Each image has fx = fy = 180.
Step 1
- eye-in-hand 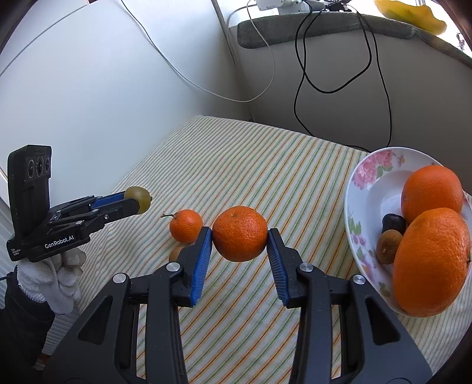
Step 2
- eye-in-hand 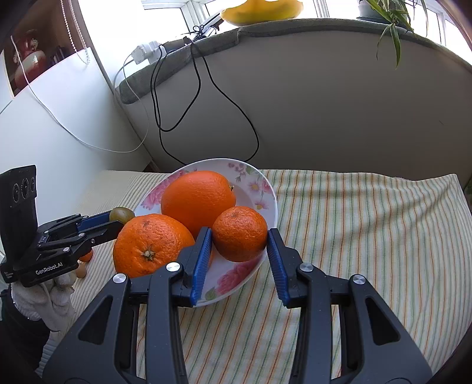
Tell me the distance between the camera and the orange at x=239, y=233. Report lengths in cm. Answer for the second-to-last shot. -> Maybe 10.5 cm.
